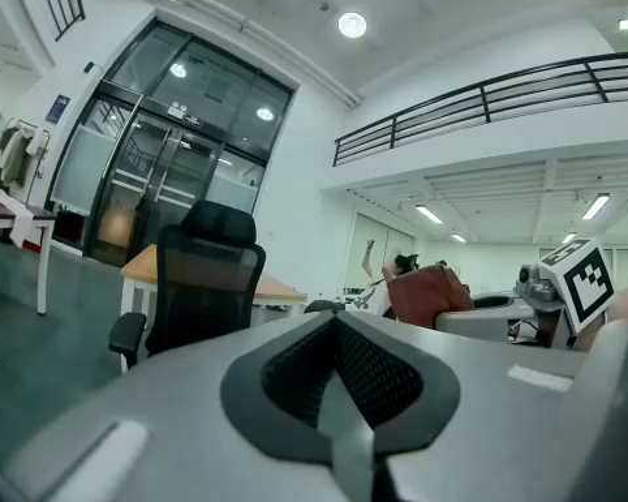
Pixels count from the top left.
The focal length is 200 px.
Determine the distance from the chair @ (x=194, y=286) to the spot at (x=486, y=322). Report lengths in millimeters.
~957 mm
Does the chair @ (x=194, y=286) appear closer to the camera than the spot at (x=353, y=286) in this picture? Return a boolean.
true
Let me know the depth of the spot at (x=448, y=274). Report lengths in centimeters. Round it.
~20 cm
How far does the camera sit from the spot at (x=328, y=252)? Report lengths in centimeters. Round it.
~419 cm
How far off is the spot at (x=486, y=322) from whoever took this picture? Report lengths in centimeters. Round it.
~15 cm
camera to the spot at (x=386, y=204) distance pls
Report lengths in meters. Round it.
~4.54 m
